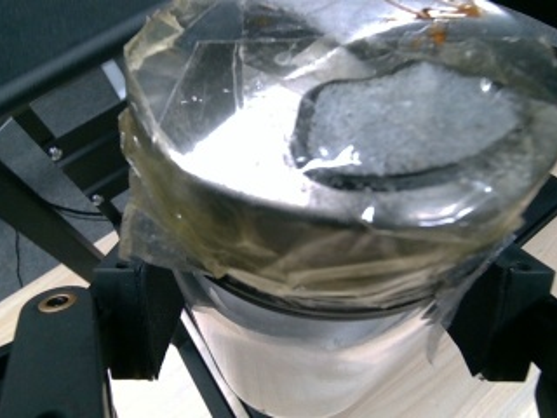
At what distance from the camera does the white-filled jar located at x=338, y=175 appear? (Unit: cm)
5.7 cm.
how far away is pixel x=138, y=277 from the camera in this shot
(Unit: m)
0.071 m.
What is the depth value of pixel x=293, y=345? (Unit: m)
0.075 m.
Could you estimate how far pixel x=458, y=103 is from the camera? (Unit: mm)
65 mm.
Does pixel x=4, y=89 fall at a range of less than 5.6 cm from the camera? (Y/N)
N.
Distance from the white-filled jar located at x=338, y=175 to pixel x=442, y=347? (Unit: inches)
15.4 in.
